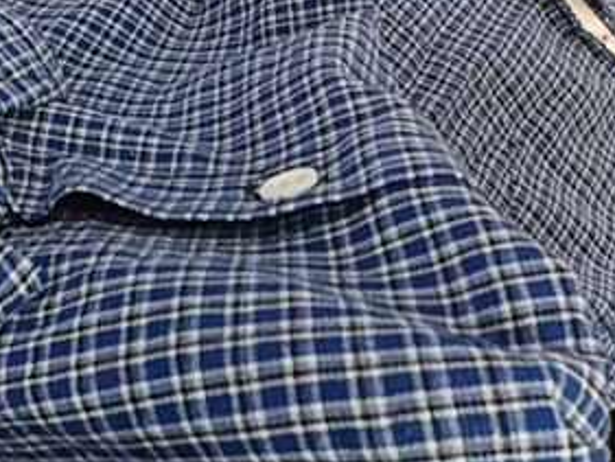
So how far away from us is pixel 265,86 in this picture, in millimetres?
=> It's 188 millimetres away.
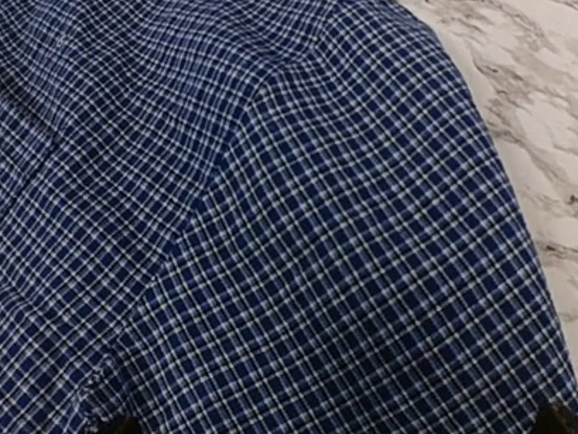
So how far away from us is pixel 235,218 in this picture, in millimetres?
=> It's 161 millimetres away.
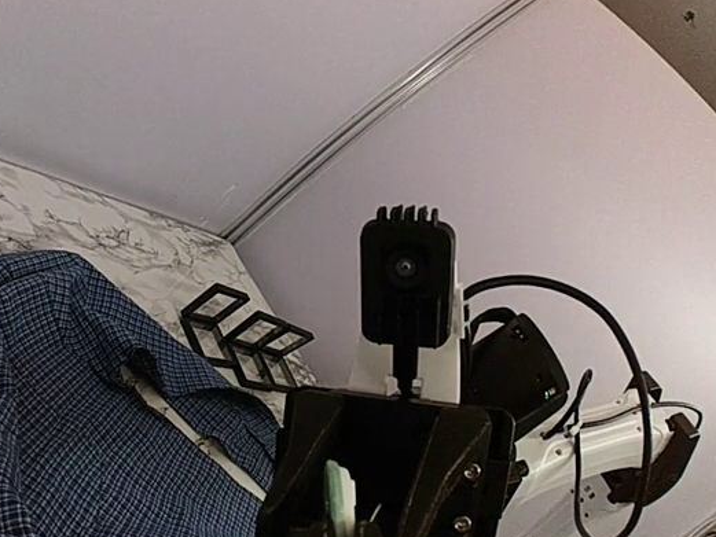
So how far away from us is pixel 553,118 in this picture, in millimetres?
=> It's 796 millimetres away.
